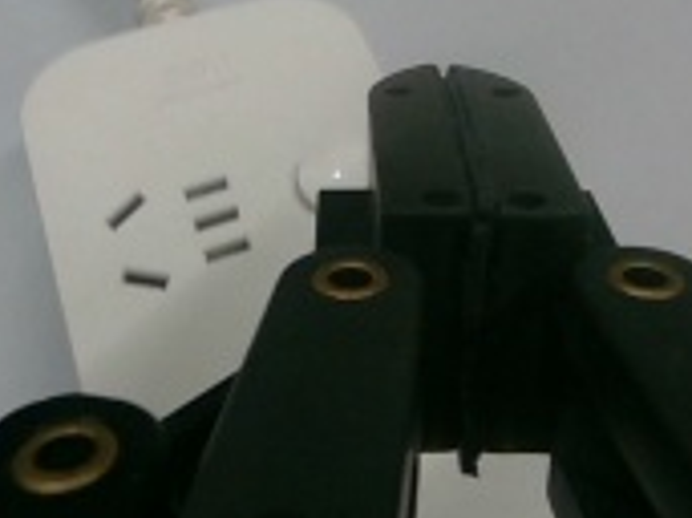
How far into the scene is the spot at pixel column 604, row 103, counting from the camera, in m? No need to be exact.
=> 0.20 m
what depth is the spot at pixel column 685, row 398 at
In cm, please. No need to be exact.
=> 6 cm
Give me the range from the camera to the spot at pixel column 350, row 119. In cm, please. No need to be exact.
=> 17 cm
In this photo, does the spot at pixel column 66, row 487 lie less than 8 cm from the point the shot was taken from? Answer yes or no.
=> yes
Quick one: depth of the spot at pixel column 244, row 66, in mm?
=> 170 mm
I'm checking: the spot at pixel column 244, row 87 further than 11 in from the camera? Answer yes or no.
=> no
